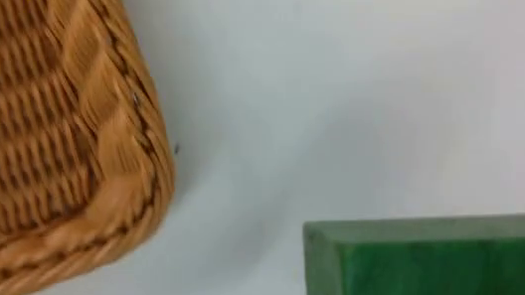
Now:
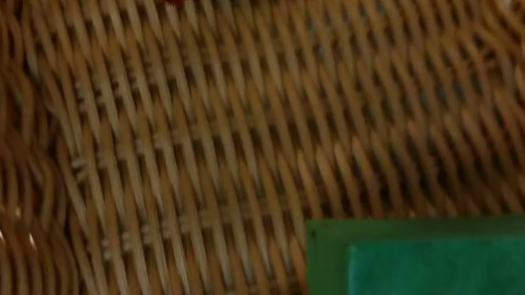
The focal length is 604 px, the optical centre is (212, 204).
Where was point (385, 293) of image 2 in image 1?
moved
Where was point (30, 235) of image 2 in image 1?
out of view
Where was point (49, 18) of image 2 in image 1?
out of view
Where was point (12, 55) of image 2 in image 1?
out of view
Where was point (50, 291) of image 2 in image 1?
out of view
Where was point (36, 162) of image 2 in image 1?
out of view
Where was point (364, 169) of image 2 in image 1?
out of view
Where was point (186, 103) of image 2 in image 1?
out of view
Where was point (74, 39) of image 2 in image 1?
out of view
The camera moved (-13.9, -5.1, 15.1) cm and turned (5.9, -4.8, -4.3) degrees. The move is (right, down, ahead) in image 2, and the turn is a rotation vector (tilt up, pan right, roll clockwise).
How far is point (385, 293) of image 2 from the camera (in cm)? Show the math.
Match in image 1: it moved, so can't triangulate
Depth ≈ 7.9 cm
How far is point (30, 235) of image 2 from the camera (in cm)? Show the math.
Match in image 1: out of view, so can't triangulate
Depth ≈ 14.9 cm
